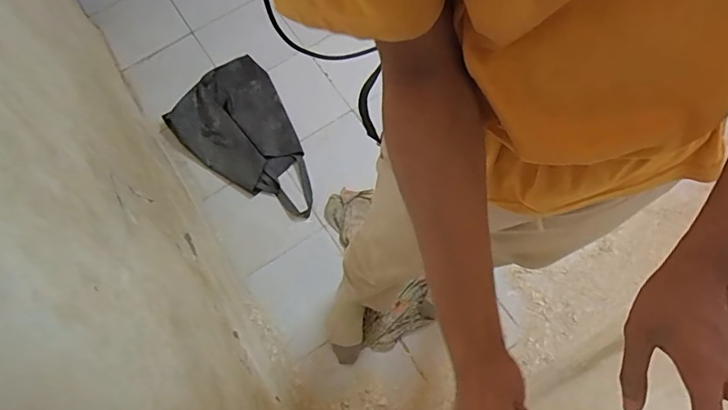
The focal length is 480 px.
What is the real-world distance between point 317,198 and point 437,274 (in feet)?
3.833

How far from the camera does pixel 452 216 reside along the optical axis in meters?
0.399

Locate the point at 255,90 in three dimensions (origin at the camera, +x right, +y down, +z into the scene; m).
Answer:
(-0.375, -0.398, 1.661)

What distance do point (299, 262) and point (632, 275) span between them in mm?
991

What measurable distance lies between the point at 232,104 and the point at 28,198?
1.094m

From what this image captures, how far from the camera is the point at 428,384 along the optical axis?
134.4 centimetres

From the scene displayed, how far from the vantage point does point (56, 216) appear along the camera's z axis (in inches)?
25.01

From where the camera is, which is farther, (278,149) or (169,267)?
(278,149)

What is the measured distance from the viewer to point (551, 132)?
403 millimetres

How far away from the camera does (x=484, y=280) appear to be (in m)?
0.410

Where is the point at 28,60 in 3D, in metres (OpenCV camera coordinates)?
(-0.637, -0.275, 0.909)

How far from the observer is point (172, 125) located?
64.47 inches

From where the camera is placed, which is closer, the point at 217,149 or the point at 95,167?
the point at 95,167

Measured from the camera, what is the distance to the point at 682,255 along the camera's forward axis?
380 mm

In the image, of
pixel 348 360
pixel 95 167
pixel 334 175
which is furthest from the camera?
pixel 334 175

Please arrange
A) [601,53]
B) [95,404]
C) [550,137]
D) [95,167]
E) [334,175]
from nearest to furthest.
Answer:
[601,53] → [550,137] → [95,404] → [95,167] → [334,175]

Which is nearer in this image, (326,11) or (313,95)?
(326,11)

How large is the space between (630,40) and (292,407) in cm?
127.4

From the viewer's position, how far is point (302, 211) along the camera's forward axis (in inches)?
60.39

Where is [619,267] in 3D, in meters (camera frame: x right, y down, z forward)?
(0.759, 0.185, 1.422)

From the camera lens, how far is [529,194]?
1.664ft

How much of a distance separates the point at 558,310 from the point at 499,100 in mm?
1159

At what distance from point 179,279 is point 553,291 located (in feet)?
3.378
